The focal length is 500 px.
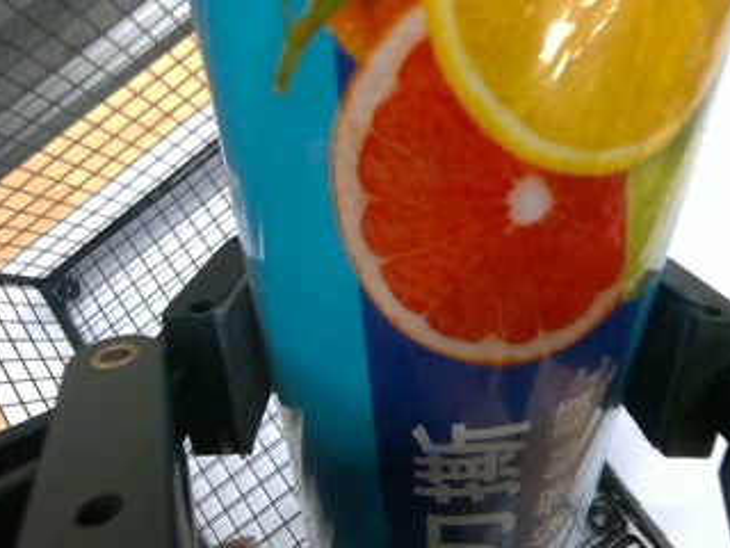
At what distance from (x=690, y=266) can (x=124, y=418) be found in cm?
29.0

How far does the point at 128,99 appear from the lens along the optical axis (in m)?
0.324

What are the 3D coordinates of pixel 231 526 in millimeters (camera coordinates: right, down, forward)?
(-73, 139, 277)

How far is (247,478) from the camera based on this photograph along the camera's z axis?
0.920ft

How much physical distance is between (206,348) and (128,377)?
0.45 inches

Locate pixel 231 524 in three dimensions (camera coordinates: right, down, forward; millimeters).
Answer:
(-73, 138, 278)

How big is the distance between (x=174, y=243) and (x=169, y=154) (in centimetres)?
5.5

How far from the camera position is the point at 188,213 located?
0.310 metres

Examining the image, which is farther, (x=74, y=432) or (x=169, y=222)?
(x=169, y=222)

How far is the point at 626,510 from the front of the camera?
0.823 ft

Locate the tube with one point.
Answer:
(466, 229)

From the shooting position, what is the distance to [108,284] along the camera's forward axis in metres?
0.313

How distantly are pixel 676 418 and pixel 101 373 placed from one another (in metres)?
0.088

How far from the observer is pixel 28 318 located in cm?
31.0

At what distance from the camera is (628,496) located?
0.252 metres

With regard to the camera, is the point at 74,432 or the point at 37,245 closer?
the point at 74,432

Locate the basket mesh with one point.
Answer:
[55, 172]

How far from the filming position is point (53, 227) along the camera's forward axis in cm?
31.7

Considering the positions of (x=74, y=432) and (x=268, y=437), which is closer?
(x=74, y=432)
